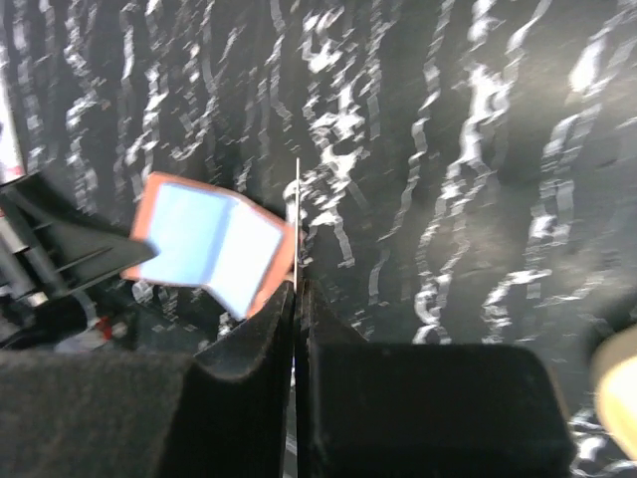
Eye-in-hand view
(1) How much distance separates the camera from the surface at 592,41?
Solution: roughly 22.9 cm
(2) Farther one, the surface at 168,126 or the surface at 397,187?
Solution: the surface at 168,126
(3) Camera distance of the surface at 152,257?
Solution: roughly 35.6 cm
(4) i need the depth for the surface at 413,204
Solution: roughly 30.5 cm
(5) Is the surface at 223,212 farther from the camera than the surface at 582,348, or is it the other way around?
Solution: the surface at 223,212
